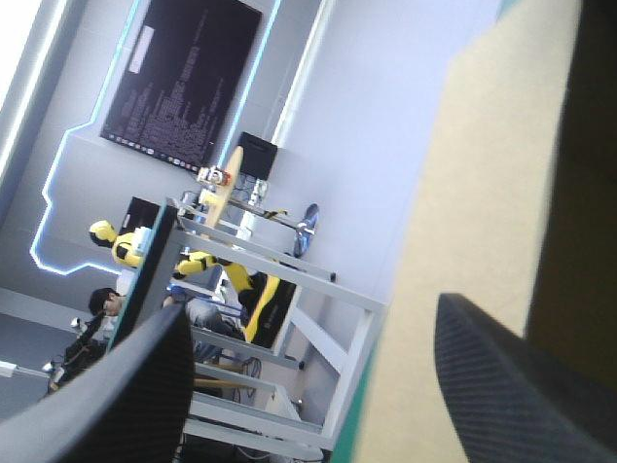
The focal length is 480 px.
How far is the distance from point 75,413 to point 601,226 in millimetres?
229

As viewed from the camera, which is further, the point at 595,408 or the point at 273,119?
the point at 273,119

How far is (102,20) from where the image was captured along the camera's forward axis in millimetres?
3602

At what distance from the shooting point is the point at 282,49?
3808mm

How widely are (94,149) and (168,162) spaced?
565 millimetres

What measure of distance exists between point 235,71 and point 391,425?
378.1cm

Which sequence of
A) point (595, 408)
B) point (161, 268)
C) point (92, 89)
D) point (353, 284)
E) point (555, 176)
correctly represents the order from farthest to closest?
point (92, 89) > point (353, 284) > point (161, 268) > point (555, 176) > point (595, 408)

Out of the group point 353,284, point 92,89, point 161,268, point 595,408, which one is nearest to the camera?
point 595,408

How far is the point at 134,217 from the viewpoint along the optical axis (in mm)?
3715

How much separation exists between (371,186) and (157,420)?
5.959 feet

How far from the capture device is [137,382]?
8.8cm

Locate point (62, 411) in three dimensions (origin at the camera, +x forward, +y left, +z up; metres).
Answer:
(0.074, 0.037, -0.027)

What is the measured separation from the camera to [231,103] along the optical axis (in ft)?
12.387

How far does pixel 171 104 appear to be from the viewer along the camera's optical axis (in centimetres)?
368.7

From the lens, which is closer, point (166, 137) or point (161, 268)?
point (161, 268)

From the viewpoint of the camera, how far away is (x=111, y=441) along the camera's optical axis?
7.7 centimetres

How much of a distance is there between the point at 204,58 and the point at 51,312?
7.707ft

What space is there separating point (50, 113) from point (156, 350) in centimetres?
415.2

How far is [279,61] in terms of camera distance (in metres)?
3.815

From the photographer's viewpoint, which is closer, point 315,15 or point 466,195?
point 466,195

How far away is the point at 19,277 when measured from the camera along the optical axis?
381.1 centimetres

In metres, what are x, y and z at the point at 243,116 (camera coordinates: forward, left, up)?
(3.820, 0.519, 0.928)

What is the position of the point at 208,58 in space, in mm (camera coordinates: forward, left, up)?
(3694, 776, 1347)
